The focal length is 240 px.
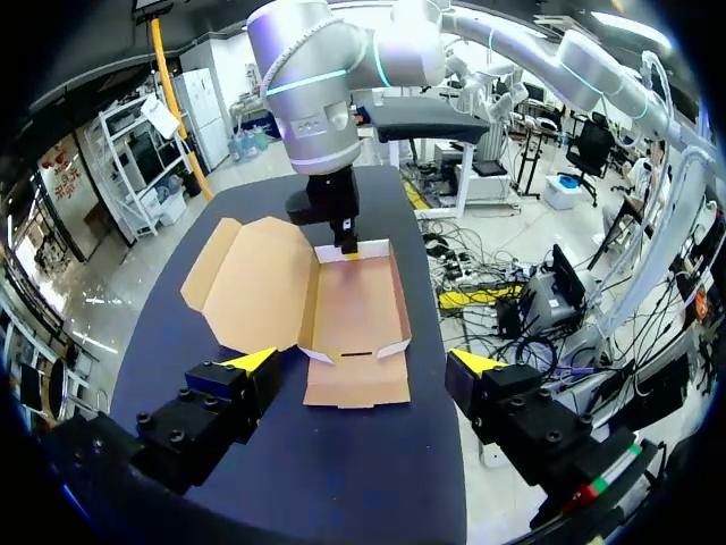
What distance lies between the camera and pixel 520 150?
2.695 metres

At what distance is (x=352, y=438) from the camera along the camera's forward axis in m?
0.245

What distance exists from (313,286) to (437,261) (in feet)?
3.764

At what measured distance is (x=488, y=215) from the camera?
5.720ft

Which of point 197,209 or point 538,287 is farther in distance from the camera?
point 197,209

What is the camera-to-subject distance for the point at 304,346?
31.7 centimetres

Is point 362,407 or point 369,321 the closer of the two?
point 362,407

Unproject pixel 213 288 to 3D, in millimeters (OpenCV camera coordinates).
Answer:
(-205, 31, 279)

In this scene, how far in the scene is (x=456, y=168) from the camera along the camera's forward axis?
1.724 m

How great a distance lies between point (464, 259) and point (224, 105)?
15.336 ft

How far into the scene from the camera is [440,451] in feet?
0.727

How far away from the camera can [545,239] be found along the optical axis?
152.3 cm

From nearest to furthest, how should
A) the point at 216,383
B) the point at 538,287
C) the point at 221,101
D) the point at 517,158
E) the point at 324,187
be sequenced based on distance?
1. the point at 216,383
2. the point at 324,187
3. the point at 538,287
4. the point at 517,158
5. the point at 221,101

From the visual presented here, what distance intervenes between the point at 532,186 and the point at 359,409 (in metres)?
2.796

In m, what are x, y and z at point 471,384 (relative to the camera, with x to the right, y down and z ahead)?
(0.043, 0.047, 0.081)

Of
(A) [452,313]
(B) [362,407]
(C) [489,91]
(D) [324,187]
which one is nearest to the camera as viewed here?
(B) [362,407]

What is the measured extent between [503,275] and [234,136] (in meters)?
4.131

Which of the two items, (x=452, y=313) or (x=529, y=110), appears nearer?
(x=452, y=313)

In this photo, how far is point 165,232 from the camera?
2141 mm

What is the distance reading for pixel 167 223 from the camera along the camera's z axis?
86.21 inches

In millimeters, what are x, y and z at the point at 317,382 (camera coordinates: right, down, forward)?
(-66, 160, 300)

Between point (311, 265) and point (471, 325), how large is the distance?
0.921 meters

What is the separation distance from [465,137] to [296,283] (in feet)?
4.441
